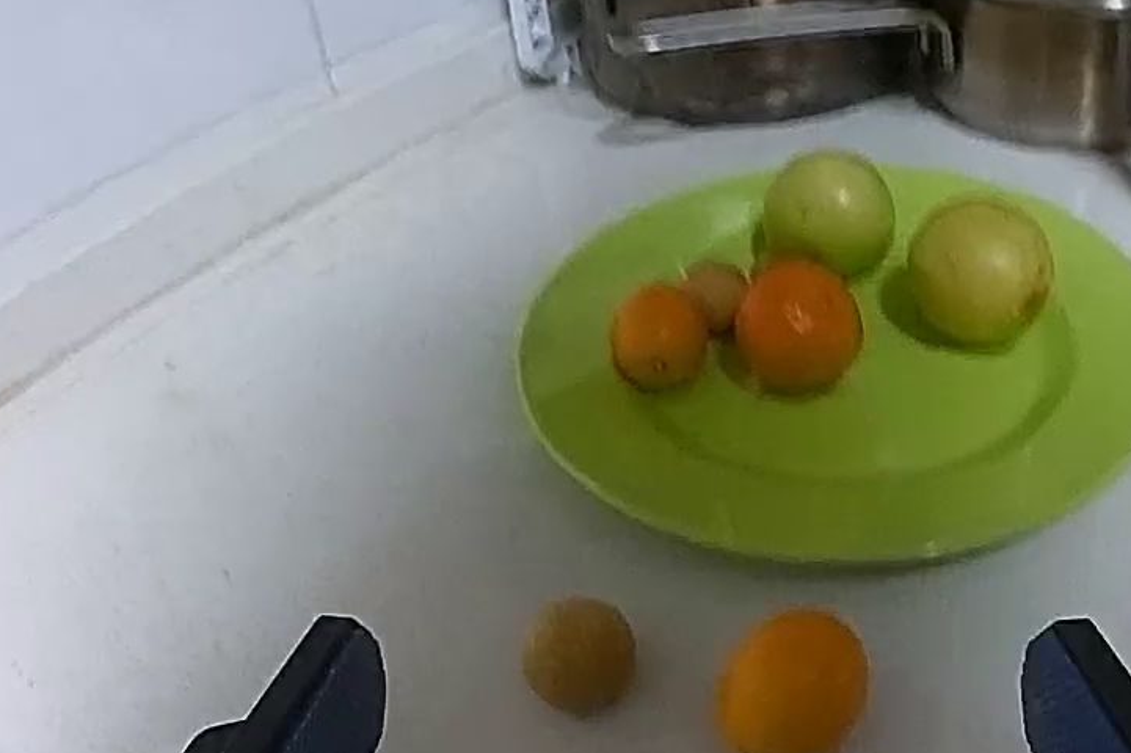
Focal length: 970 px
If someone looked at this image through the back of the sheet, on which side of the small brown fruit at (578, 654) would they see the orange at (794, 691), left or right?
left
Pushing the small brown fruit at (578, 654) in a straight line until it touches the orange at (794, 691): which way does the small brown fruit at (578, 654) travel in the camera's view, left or right?
right
